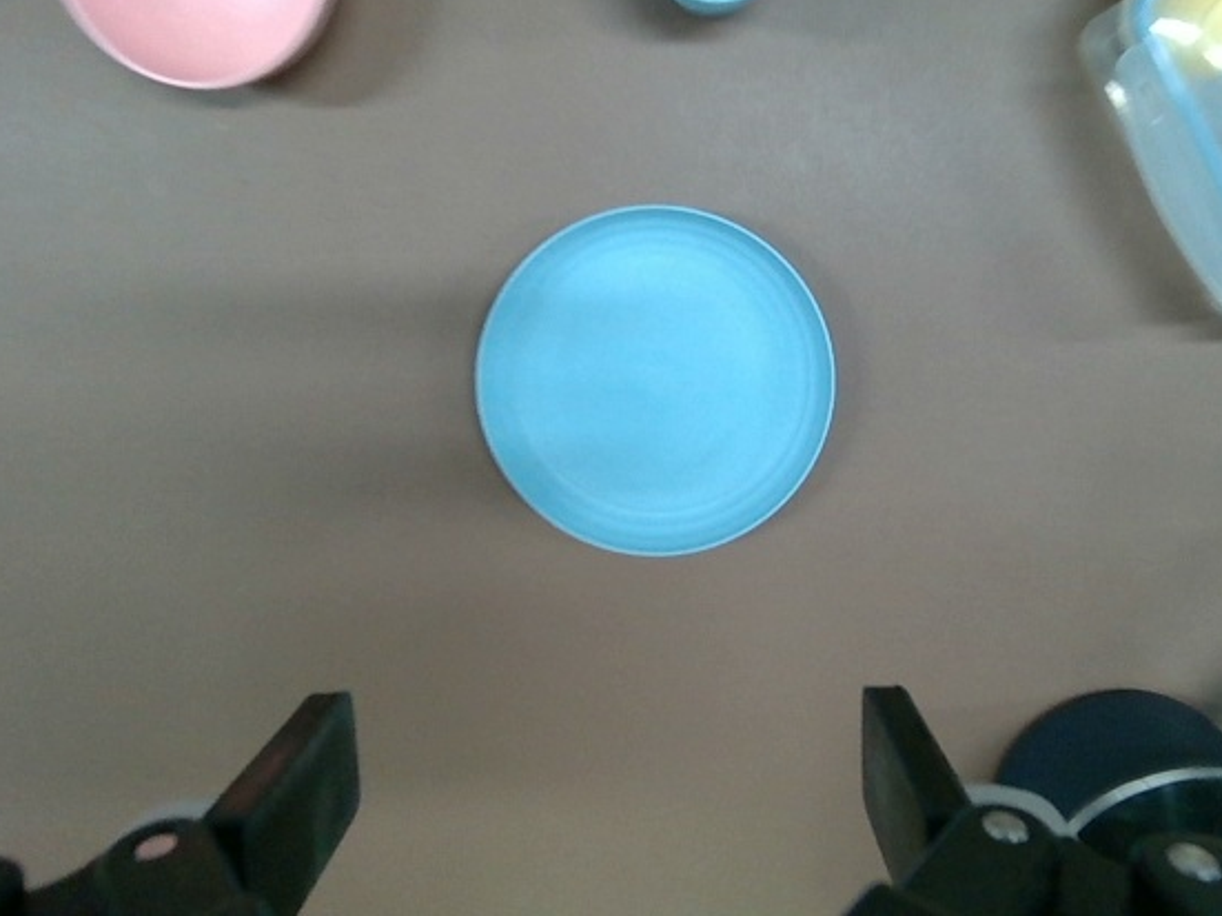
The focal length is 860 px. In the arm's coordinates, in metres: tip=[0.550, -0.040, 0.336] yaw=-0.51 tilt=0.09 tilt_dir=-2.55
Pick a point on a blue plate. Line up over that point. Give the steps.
Blue plate: pixel (655, 367)
Spot straight below the gripper: (668, 375)
Offset right in the picture ≈ -0.007 m
Offset up in the picture ≈ 0.005 m
Picture right, in the arm's axes = (cos(yaw), sin(yaw)) = (cos(-0.51), sin(-0.51)) = (0.873, -0.488)
Picture up, in the arm's axes = (-sin(yaw), cos(yaw)) = (0.488, 0.873)
Move = offset right × picture right + offset up × picture up = -0.007 × (0.873, -0.488) + 0.005 × (0.488, 0.873) = (-0.004, 0.008) m
Goal = tip + move = (0.550, -0.040) + (-0.004, 0.008) = (0.546, -0.032) m
Distance to move = √((-0.004)² + 0.008²) = 0.009 m
Lined up already (within 0.02 m)? 0.009 < 0.02, so yes
